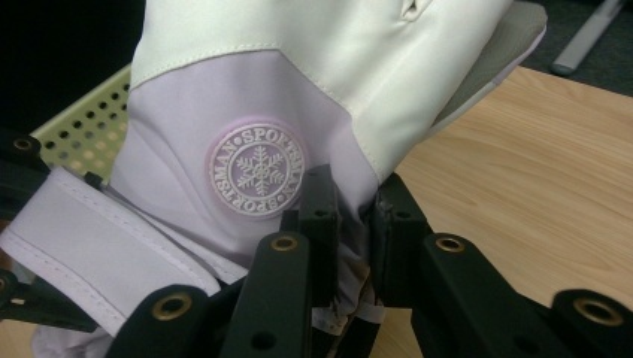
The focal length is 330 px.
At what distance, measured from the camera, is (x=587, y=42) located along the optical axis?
1.186m

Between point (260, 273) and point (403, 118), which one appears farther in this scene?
point (403, 118)

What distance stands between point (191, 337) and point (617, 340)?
0.208 feet

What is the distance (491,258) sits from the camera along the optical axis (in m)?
0.252

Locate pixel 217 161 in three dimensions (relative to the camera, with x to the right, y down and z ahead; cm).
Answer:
(-2.7, -0.5, 8.7)

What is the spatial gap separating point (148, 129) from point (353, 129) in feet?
0.185

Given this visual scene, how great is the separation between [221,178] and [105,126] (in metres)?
0.323

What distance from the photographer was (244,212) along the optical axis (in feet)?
0.308

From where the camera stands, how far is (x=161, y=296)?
0.058 metres

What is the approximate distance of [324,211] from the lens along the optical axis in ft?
0.254

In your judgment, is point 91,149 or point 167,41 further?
point 91,149

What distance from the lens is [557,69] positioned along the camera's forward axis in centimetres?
117.3

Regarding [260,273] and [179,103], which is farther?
[179,103]

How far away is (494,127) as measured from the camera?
0.322 metres

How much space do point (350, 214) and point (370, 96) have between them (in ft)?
0.110

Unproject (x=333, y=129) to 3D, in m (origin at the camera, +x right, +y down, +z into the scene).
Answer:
(0.005, -0.014, 0.094)

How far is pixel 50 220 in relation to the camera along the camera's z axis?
83 mm

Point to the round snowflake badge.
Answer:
(257, 172)
